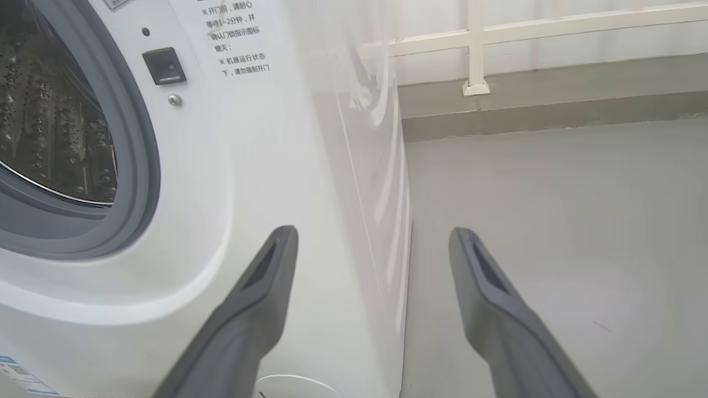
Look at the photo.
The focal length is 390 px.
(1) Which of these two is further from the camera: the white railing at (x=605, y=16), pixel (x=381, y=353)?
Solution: the white railing at (x=605, y=16)
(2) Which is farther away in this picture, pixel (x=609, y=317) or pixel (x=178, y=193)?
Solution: pixel (x=609, y=317)
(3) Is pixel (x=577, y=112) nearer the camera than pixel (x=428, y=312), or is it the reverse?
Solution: pixel (x=428, y=312)
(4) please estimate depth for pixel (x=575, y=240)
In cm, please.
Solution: ~64.2 centimetres
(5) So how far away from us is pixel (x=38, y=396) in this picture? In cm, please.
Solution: ~58.2 centimetres
